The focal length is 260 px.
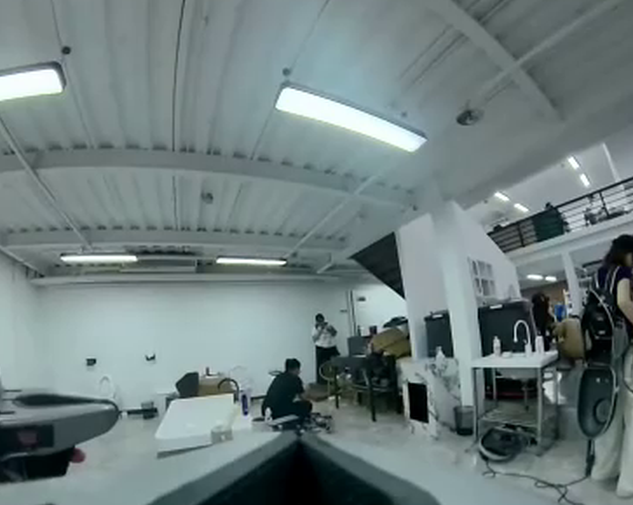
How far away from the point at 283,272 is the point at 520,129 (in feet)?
14.13

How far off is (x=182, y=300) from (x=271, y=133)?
3590 mm

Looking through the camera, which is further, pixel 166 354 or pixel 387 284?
pixel 387 284

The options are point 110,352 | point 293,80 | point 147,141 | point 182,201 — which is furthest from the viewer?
point 110,352

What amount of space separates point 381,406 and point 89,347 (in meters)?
4.97

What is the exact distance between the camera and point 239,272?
4.83 meters

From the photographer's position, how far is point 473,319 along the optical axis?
8.324ft

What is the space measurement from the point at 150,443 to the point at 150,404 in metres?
1.33

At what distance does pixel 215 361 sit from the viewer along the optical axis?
4279 millimetres

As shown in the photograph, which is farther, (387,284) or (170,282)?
(387,284)

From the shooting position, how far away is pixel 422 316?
3373 millimetres

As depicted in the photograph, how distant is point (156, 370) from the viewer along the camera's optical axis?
3805 millimetres

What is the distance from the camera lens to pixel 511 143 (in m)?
2.22

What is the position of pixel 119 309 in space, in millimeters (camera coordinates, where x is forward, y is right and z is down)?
(3907, -3498, 873)

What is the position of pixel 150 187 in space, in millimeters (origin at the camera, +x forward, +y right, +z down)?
(2517, -1715, -747)

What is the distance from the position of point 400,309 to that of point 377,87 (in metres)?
4.89

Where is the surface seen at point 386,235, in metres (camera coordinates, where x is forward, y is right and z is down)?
(4.197, 1.108, -0.281)

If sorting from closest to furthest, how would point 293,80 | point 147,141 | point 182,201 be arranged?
1. point 293,80
2. point 147,141
3. point 182,201

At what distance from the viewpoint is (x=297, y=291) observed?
5.40 meters

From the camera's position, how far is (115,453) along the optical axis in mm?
1918

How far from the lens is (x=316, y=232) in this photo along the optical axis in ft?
13.89

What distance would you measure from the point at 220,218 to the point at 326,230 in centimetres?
164.4
